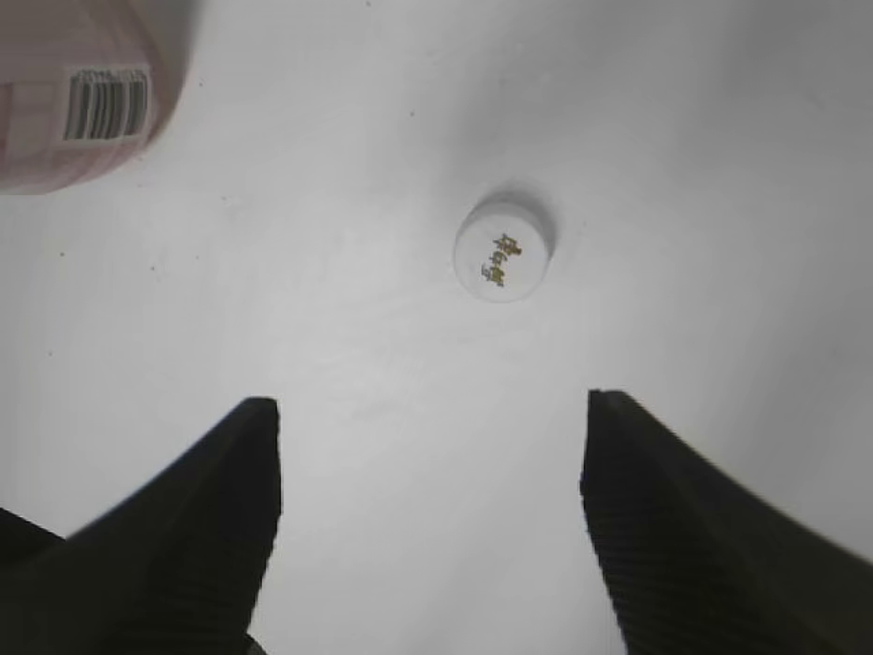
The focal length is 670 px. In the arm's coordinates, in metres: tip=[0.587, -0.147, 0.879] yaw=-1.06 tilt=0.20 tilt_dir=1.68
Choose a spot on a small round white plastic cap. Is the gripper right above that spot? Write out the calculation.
Small round white plastic cap: pixel (501, 249)
Going straight down, the gripper lands at: (478, 298)
Gap right in the picture ≈ 0.006 m
Gap up in the picture ≈ 0.017 m
Picture right, in the arm's axes = (cos(yaw), sin(yaw)) = (cos(-1.06), sin(-1.06)) = (0.489, -0.872)
Picture up, in the arm's axes = (-sin(yaw), cos(yaw)) = (0.872, 0.489)
Move = gap right × picture right + gap up × picture up = 0.006 × (0.489, -0.872) + 0.017 × (0.872, 0.489) = (0.018, 0.003) m
New position = tip + move = (0.587, -0.147) + (0.018, 0.003) = (0.605, -0.144) m
Length of the move = √(0.018² + 0.003²) = 0.018 m
Lined up (within 0.02 m)? 0.018 < 0.02, so yes
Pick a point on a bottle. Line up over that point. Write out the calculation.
Bottle: pixel (83, 88)
Going straight down, the gripper lands at: (478, 298)
Gap right in the picture ≈ -0.090 m
Gap up in the picture ≈ 0.058 m
Picture right, in the arm's axes = (cos(yaw), sin(yaw)) = (cos(-1.06), sin(-1.06)) = (0.489, -0.872)
Picture up, in the arm's axes = (-sin(yaw), cos(yaw)) = (0.872, 0.489)
Move = gap right × picture right + gap up × picture up = -0.090 × (0.489, -0.872) + 0.058 × (0.872, 0.489) = (0.007, 0.107) m
New position = tip + move = (0.587, -0.147) + (0.007, 0.107) = (0.594, -0.040) m
Length of the move = √(0.007² + 0.107²) = 0.107 m
Lined up before the move (within 0.02 m)? 0.107 ≥ 0.02, so no
